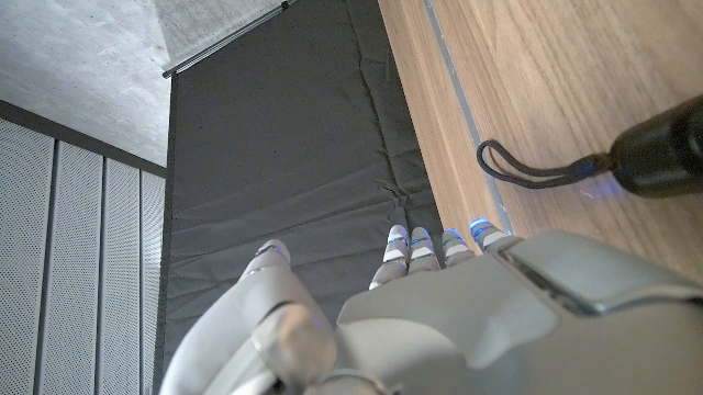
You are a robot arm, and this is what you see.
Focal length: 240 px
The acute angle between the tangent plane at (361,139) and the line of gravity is 9°.
